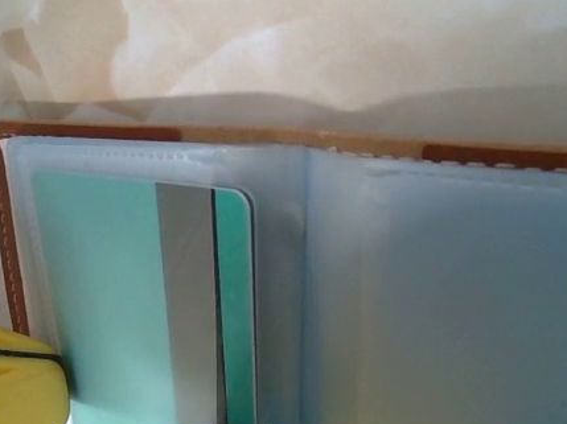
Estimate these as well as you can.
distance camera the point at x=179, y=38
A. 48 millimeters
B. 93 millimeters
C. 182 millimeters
B. 93 millimeters
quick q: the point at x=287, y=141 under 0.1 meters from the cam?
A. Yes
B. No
A. Yes
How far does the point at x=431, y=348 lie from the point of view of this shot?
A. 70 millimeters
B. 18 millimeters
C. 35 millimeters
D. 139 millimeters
A. 70 millimeters
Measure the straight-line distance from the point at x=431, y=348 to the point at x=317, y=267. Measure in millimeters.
19 millimeters.
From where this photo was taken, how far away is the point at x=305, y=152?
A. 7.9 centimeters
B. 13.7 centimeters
A. 7.9 centimeters
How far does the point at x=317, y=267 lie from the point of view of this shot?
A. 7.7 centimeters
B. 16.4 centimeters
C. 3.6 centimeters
A. 7.7 centimeters
